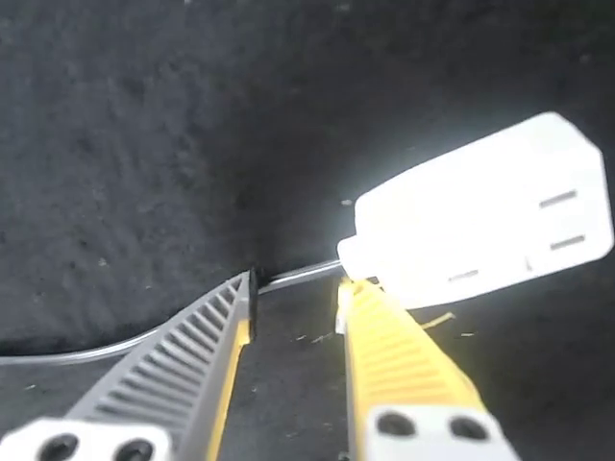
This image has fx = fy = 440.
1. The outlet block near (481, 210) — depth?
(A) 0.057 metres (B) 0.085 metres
(B) 0.085 metres
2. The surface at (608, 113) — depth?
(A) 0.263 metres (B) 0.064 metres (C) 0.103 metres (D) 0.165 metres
(C) 0.103 metres
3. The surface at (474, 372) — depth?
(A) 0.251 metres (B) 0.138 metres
(B) 0.138 metres
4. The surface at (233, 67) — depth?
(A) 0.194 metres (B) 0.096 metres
(B) 0.096 metres
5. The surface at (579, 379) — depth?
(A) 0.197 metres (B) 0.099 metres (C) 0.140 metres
(C) 0.140 metres
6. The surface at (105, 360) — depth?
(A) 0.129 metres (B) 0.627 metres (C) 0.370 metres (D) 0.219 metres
(A) 0.129 metres
